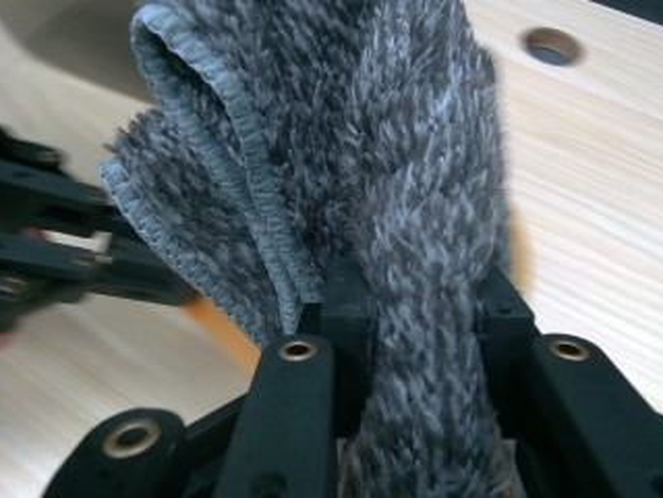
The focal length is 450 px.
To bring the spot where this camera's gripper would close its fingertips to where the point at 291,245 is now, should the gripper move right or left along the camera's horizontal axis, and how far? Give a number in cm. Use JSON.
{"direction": "left", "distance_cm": 2.6}

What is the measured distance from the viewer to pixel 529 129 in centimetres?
29.5

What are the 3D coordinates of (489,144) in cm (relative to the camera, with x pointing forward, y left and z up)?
(8.2, -3.0, 2.0)

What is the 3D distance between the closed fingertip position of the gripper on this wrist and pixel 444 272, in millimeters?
35

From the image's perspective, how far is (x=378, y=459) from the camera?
2.88 inches

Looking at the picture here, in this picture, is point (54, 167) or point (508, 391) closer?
point (508, 391)

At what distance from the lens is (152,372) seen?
214mm

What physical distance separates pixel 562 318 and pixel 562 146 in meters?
0.126

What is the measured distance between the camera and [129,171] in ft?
0.343

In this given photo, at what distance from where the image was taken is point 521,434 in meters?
0.072

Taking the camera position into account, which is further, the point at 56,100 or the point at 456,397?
the point at 56,100

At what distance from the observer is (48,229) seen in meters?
0.180

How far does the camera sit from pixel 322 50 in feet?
0.305

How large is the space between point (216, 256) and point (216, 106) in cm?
3.5

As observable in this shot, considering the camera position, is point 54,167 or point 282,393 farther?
point 54,167

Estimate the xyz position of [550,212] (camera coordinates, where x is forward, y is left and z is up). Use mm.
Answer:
(260, -131, 22)

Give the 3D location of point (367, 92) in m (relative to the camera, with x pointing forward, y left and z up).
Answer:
(0.089, -0.007, 0.031)

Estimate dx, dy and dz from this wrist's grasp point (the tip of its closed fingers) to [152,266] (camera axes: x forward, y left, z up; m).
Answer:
(0.057, 0.082, 0.000)

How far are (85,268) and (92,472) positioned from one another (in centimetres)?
11.4

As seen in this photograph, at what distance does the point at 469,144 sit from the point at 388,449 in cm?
5.5

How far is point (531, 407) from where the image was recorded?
66 mm

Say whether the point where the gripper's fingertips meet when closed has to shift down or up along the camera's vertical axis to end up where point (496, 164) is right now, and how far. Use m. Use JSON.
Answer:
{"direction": "up", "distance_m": 0.022}

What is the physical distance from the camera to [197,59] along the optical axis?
0.086m

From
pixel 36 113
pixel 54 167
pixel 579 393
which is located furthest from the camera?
pixel 36 113

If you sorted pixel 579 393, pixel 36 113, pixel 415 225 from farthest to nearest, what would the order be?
pixel 36 113
pixel 415 225
pixel 579 393

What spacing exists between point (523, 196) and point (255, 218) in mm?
216
